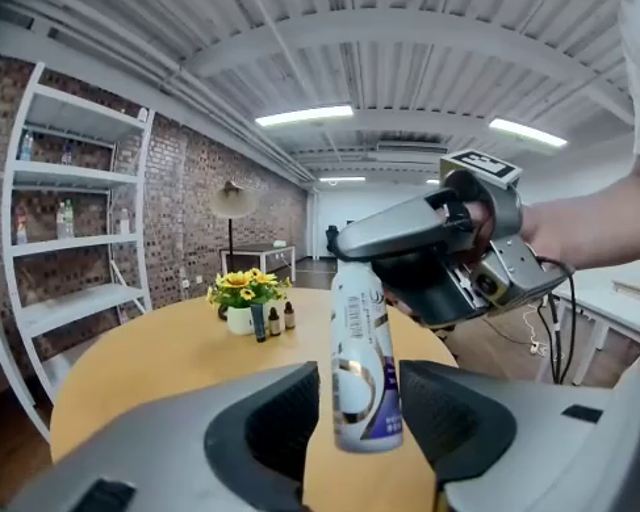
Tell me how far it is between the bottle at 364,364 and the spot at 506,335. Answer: 2627 millimetres
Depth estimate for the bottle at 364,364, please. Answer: 95 millimetres
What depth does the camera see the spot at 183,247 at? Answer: 2395 millimetres
